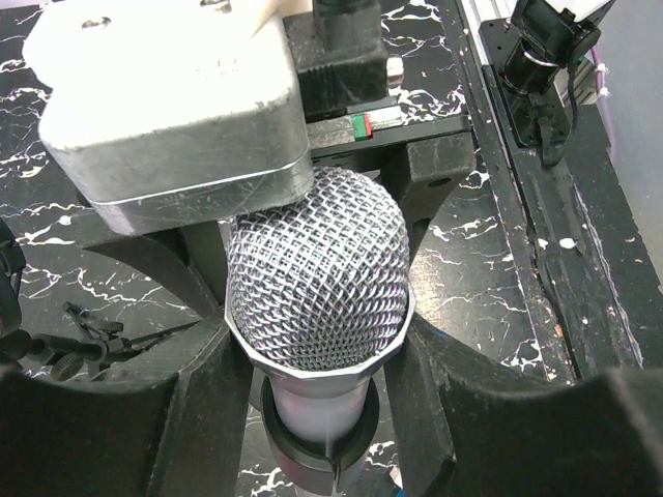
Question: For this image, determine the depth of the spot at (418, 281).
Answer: ~46.0 centimeters

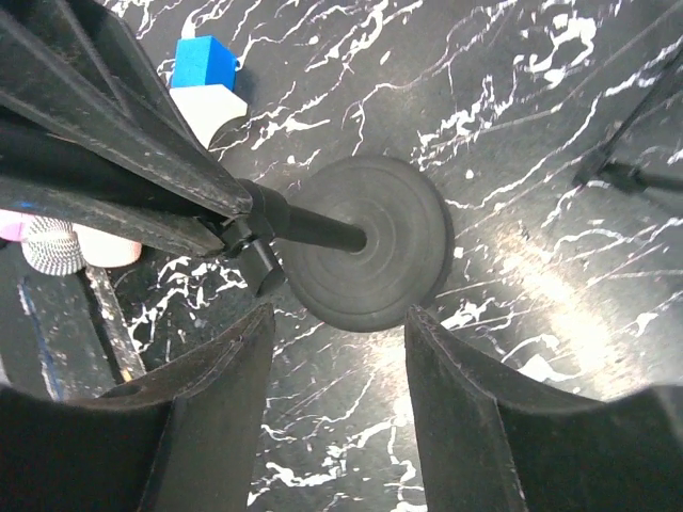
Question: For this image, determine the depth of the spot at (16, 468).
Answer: ~3.7 centimeters

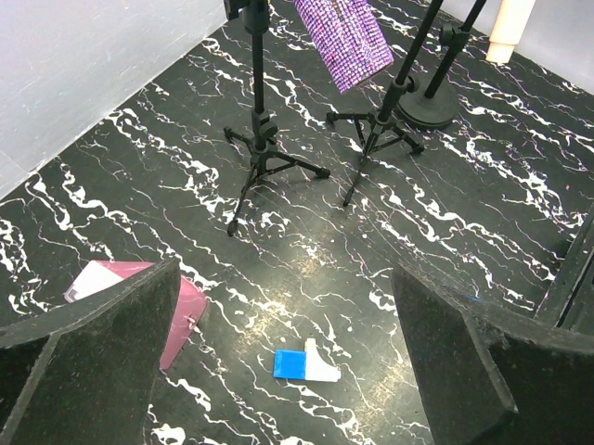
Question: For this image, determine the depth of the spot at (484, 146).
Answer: ~60.9 centimeters

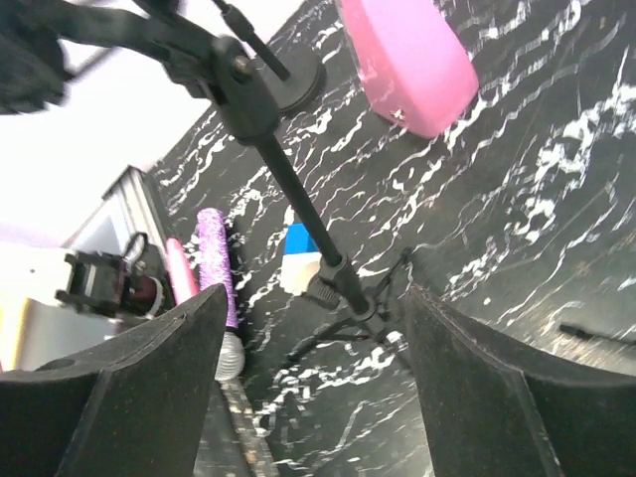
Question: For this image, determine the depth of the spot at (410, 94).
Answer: ~39.5 centimeters

